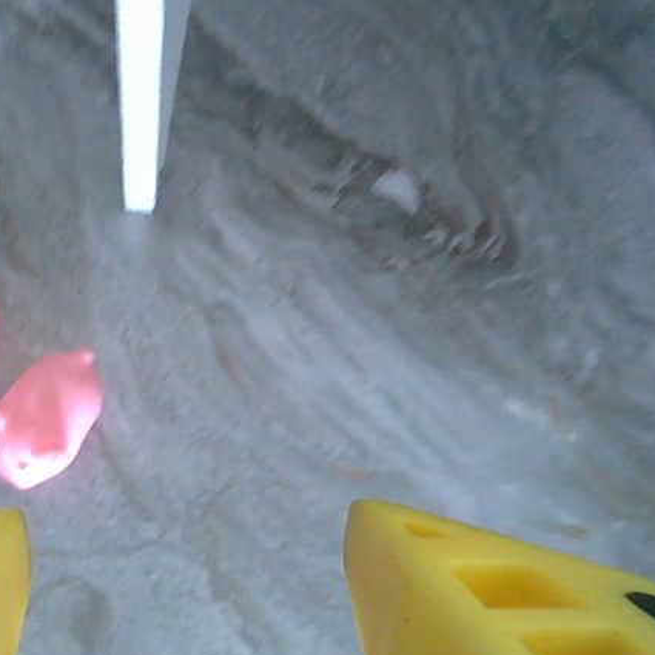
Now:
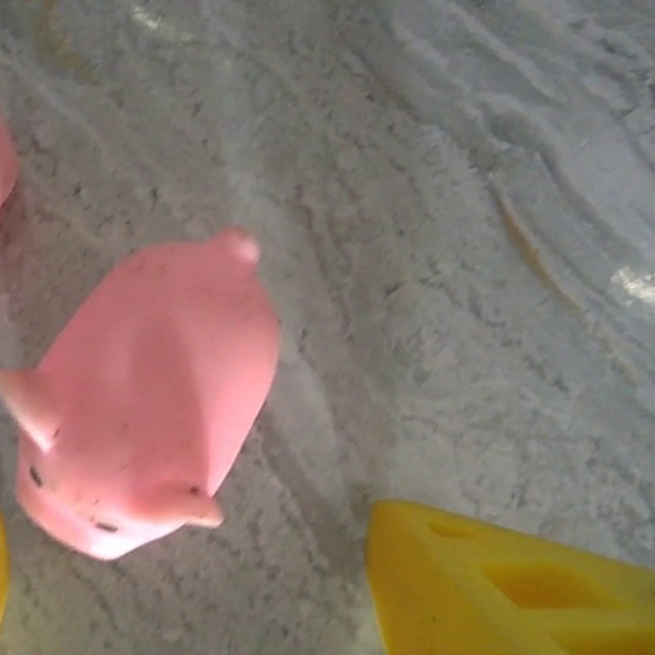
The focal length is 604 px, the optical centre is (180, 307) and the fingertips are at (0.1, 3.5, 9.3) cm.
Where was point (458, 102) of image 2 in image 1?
[202, 293]
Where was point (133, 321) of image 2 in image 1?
[39, 383]
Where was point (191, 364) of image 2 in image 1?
[61, 400]
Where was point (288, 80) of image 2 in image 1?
[125, 279]
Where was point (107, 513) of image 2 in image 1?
[23, 458]
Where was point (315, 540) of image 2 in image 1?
[120, 489]
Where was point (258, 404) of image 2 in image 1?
[91, 420]
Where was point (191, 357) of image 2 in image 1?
[61, 397]
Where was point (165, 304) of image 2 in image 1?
[53, 377]
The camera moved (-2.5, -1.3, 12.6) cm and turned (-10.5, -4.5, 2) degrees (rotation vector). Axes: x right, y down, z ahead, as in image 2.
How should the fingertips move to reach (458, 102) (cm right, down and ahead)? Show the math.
Same point in image 1: (202, 293)
Lens distortion: small
With the camera's turn undone = (202, 293) rotated by (10.5, 4.5, -2) degrees = (248, 178)
Disparity in x = 248 - 458 = -210 px
Pixels from centre = 248 - 180 = 68 px
Depth = (focal length · move right - pixels from centre · move ahead) / disparity = (604 · (-2.5) - 68 · 12.6) / (-210) = (-1510 - 856.8) / (-210) = -2366.8 / (-210) = 11.3 cm
Right of the camera = (x - centre x) · depth / focal length = (458 - 180) · 11.3 / 604 = 5.2 cm
Down from the camera = (y - centre y) · depth / focal length = (102 - 307) · 11.3 / 604 = -3.8 cm
Offset = (right, down, depth) - fingertips = (5.2, -3.8, 11.3) - (0.1, 3.5, 9.3) = (5.1, -7.3, 2.0) cm
Is that point where the fingertips would close? no
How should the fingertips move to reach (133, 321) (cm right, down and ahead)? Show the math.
Same point in image 1: (39, 383)
Lens distortion: small
With the camera's turn undone = (39, 383) rotated by (10.5, 4.5, -2) degrees = (90, 275)
Disparity in y = 275 - 321 = -46 px
Pixels from centre = 275 - 307 = -32 px
Depth = (focal length · move down - pixels from centre · move ahead) / disparity = (604 · (-1.3) - (-32) · 12.6) / (-46) = (-785.2 - (-403.2)) / (-46) = -382 / (-46) = 8.3 cm
Right of the camera = (x - centre x) · depth / focal length = (133 - 180) · 8.3 / 604 = -0.6 cm
Down from the camera = (y - centre y) · depth / focal length = (321 - 307) · 8.3 / 604 = 0.2 cm
Offset = (right, down, depth) - fingertips = (-0.6, 0.2, 8.3) - (0.1, 3.5, 9.3) = (-0.7, -3.3, -1.0) cm
Is that point where the fingertips would close? no
